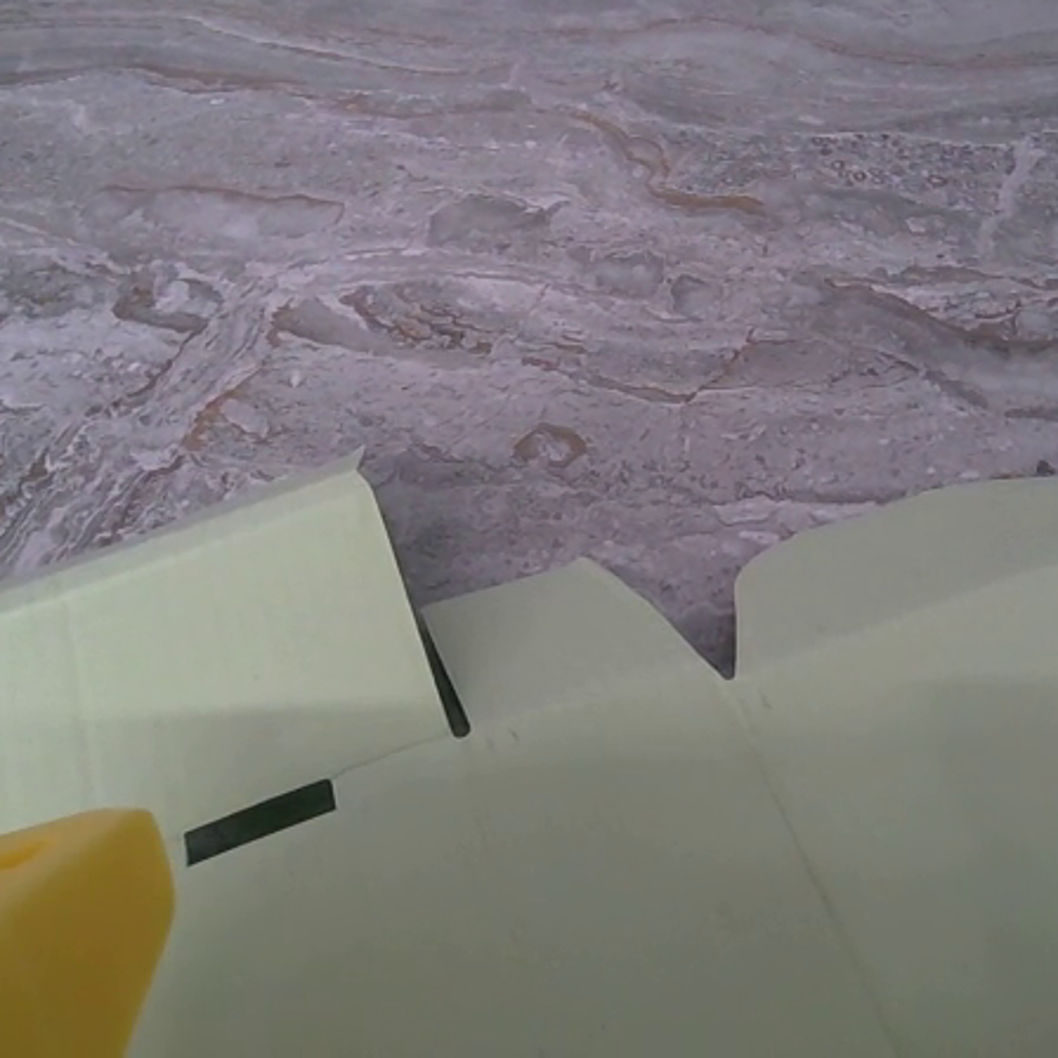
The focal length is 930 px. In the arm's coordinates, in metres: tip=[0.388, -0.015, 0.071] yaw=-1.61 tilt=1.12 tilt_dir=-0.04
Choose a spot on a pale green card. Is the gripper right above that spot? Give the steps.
Pale green card: pixel (794, 823)
Where the gripper would land: (618, 926)
Error right in the picture ≈ 0.025 m
Error up in the picture ≈ 0.014 m
Picture right, in the arm's axes = (cos(yaw), sin(yaw)) = (cos(-1.61), sin(-1.61)) = (-0.039, -0.999)
Picture up, in the arm's axes = (-sin(yaw), cos(yaw)) = (0.999, -0.039)
Move = error right × picture right + error up × picture up = 0.025 × (-0.039, -0.999) + 0.014 × (0.999, -0.039) = (0.013, -0.026) m
Target = tip + move = (0.388, -0.015) + (0.013, -0.026) = (0.401, -0.041) m
Length of the move = √(0.013² + (-0.026)²) = 0.029 m
Lined up (within 0.02 m)? 0.029 ≥ 0.02, so no
